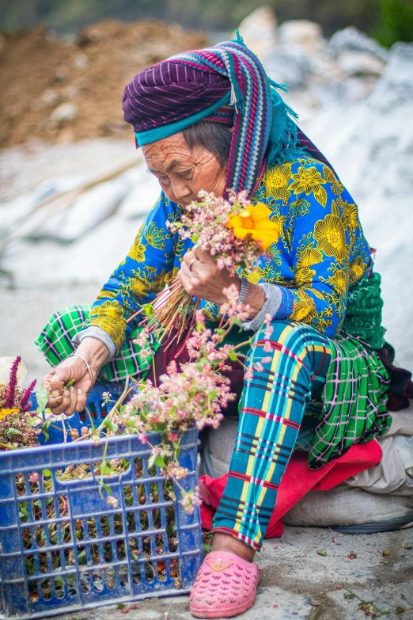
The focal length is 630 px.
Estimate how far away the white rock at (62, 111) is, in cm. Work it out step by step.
Edge pixels: (51, 113), (76, 113)
Real size ≈ 35.3 cm
Size in the image = 76 − 51 = 25 px
Distance from the camera = focal length × real size ÷ size in the image = 630 × 35.3 ÷ 25 = 889.6 cm
